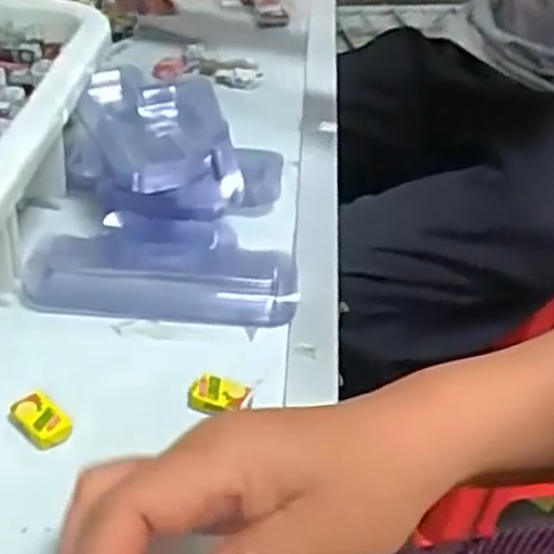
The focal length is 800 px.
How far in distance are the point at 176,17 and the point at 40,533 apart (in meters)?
0.524

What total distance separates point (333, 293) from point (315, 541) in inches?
8.74

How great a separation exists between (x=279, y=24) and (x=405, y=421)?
0.551m

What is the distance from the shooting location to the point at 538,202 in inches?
27.51

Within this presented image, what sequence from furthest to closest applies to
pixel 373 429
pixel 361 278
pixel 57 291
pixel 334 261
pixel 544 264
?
pixel 544 264, pixel 361 278, pixel 334 261, pixel 57 291, pixel 373 429

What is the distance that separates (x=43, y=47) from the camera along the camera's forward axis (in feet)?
1.774

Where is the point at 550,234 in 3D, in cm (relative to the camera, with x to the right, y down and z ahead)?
(22.9, -3.5, 70.4)

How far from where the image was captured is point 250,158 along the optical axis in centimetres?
50.9

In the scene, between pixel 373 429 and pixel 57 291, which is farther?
pixel 57 291

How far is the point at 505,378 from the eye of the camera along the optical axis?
309 mm

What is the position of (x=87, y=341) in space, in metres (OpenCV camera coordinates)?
(-0.095, 0.032, 0.394)

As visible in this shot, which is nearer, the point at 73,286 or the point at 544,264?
the point at 73,286

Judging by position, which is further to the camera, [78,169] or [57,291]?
[78,169]

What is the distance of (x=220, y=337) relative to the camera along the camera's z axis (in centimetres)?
40.2

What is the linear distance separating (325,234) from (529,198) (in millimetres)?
279

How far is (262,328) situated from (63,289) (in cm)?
10.2

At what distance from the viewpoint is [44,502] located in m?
0.311

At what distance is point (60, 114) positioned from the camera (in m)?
0.440

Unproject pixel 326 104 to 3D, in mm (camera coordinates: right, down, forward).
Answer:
(36, -130, 621)

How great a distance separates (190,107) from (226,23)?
288mm

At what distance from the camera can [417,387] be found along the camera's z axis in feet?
0.993

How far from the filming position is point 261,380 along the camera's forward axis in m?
0.384

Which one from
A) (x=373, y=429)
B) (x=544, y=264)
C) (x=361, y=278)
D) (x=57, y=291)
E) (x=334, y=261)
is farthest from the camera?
(x=544, y=264)
